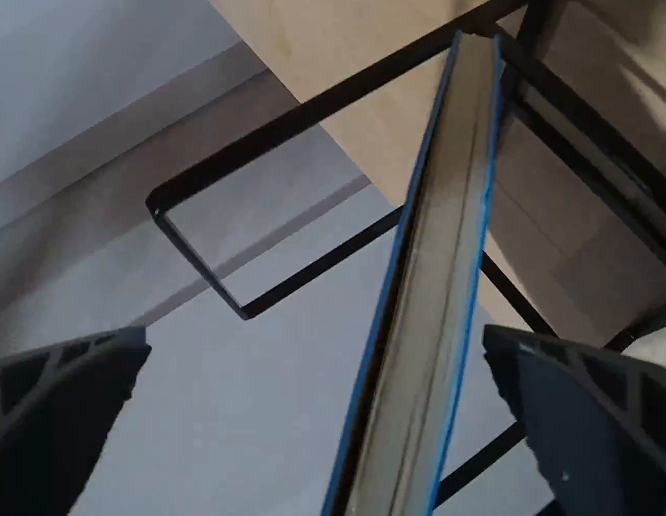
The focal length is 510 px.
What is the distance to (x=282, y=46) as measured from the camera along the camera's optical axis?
0.412 metres

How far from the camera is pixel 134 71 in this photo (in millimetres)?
1719

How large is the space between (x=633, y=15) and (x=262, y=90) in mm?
1837

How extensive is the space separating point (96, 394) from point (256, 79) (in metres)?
1.933

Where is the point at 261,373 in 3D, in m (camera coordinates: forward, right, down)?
(1.194, -0.168, 0.274)

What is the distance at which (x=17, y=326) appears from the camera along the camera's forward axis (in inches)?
60.86

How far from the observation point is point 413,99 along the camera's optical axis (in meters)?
0.270

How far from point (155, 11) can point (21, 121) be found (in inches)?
26.67

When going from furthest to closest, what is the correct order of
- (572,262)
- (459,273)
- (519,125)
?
(572,262) > (519,125) > (459,273)

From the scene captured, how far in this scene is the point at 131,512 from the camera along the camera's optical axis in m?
1.091

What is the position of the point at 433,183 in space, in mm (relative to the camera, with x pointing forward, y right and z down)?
(111, 23, -16)

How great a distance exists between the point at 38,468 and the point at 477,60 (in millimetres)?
130

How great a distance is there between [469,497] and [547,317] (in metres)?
1.070

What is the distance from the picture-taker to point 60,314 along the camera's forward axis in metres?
1.549

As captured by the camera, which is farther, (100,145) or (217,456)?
(100,145)

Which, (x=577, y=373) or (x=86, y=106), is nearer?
(x=577, y=373)

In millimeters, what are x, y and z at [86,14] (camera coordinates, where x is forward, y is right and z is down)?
(1929, -1050, -1015)

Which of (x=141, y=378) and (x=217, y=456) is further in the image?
(x=141, y=378)

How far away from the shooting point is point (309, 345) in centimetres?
121.0

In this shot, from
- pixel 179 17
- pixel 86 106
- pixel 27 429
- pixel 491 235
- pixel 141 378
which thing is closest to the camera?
pixel 27 429

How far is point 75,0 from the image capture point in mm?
1991

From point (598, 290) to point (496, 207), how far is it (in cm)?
6.6

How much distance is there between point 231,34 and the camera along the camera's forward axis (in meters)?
1.733
